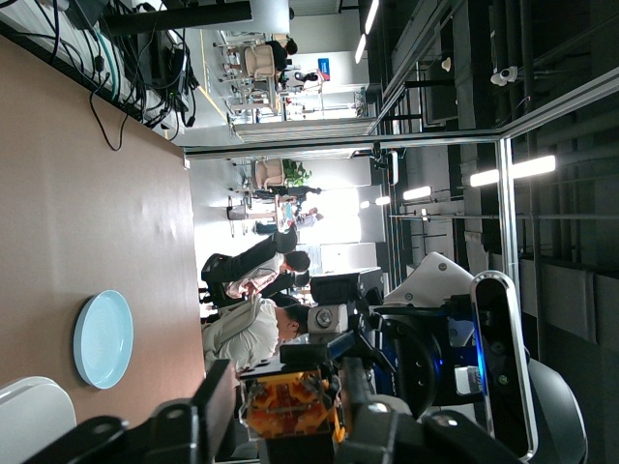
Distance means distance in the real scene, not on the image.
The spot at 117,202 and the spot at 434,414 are 88 centimetres apart.
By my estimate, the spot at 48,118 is 63 centimetres from the camera.
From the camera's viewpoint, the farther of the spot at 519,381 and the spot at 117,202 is the spot at 117,202.
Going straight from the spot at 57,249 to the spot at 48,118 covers 22 centimetres.
